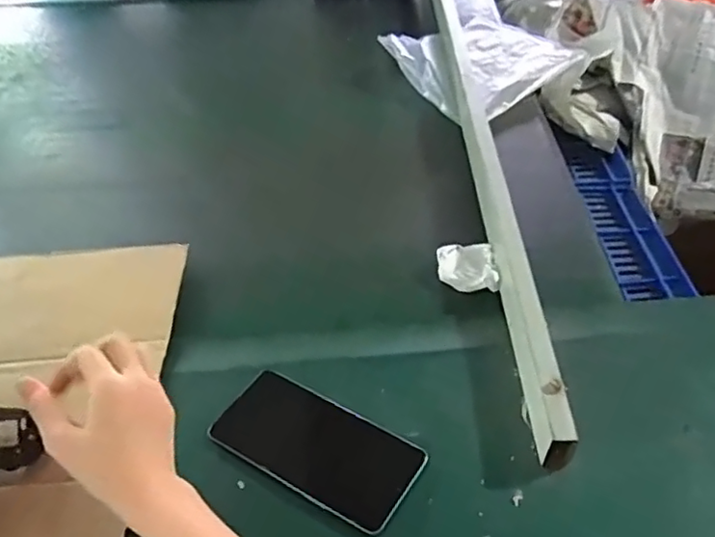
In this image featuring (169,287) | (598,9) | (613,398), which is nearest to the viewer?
(613,398)

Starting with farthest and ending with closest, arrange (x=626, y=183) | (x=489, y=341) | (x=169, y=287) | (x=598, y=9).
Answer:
(x=598, y=9) > (x=626, y=183) > (x=169, y=287) > (x=489, y=341)

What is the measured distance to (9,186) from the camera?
0.804 metres

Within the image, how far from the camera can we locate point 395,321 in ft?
1.808

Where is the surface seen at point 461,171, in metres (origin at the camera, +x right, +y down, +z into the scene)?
(0.123, -0.110, 0.711)

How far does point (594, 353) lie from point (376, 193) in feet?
1.551

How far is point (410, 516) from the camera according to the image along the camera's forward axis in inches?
16.30

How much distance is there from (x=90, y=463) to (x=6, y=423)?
0.391ft

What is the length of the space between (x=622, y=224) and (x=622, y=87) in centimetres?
26.6

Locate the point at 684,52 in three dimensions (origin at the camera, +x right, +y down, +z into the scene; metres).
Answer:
(0.493, -0.319, 0.907)

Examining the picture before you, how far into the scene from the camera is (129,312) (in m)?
0.586

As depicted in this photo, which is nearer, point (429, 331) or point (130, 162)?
point (429, 331)

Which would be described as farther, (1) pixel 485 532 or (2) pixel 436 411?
(2) pixel 436 411

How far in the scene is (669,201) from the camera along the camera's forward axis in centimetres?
86.4

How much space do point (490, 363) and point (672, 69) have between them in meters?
0.669

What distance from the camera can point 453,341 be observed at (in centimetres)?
53.2

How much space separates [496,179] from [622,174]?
0.325 meters

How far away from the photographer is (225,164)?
2.872 ft

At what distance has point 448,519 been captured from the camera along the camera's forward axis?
0.411 metres

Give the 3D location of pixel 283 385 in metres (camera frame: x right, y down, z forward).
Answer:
(-0.060, 0.099, 0.502)

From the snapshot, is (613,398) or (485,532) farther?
(613,398)

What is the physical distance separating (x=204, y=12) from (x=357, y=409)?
923 millimetres

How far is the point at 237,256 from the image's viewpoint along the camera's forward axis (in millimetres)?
820
